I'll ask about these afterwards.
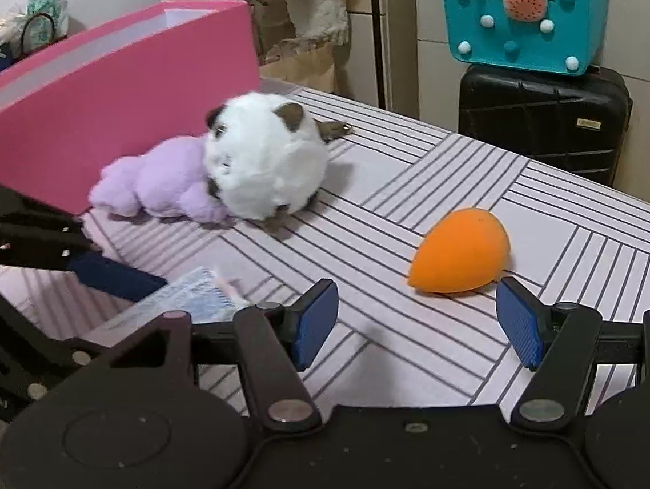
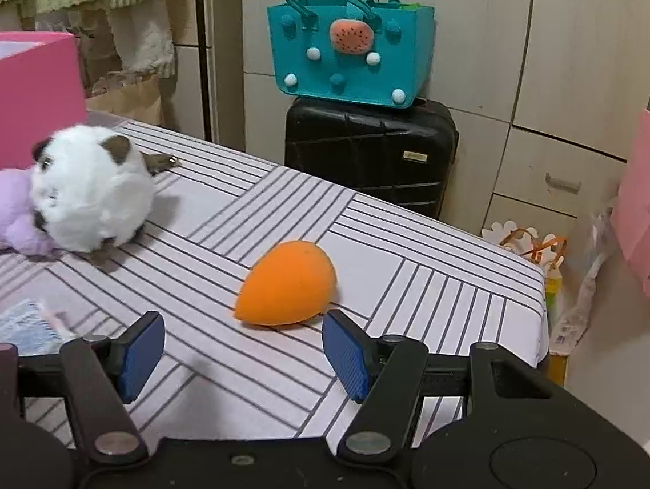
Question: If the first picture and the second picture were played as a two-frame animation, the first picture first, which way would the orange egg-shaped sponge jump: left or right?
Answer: left

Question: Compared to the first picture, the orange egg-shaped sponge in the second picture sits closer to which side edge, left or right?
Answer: left

